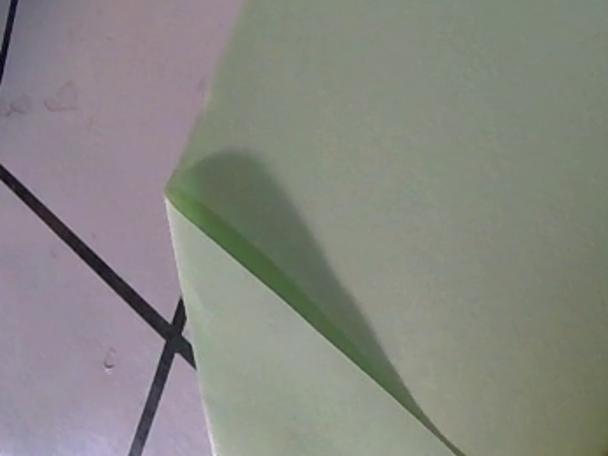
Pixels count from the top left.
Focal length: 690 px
Do you think the spot at pixel (x=465, y=228) or the spot at pixel (x=180, y=103) is closer to the camera?
A. the spot at pixel (x=180, y=103)
B. the spot at pixel (x=465, y=228)
Answer: B
How far is the spot at pixel (x=465, y=228) to the spot at pixel (x=518, y=366)?
A. 0.086 metres
B. 0.022 metres
C. 0.043 metres
D. 0.011 metres
Answer: B
Give me the depth of the spot at pixel (x=484, y=168).
A. 0.049 metres
B. 0.100 metres
Answer: B
Please verify whether the lens is less than 0.07 metres from the spot at pixel (x=322, y=271).
A. No
B. Yes
Answer: A
Estimate the camera's range to the spot at pixel (x=518, y=366).
A. 0.044 metres
B. 0.095 metres
Answer: B
How far back from the lens is the spot at pixel (x=545, y=154)?
A. 0.023 metres
B. 0.094 metres
C. 0.047 metres
Answer: B
Work out how far the spot at pixel (x=575, y=425) is from the camera's viewpoint.
A. 0.089 metres
B. 0.174 metres
C. 0.023 metres
D. 0.046 metres
Answer: A
